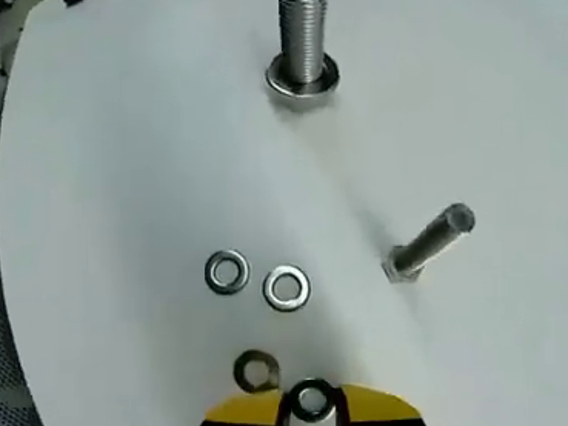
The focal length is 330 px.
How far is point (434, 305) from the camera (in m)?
0.131
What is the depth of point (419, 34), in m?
0.177
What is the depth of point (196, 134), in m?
0.157
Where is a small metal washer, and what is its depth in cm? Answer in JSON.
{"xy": [287, 271], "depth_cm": 13.6}
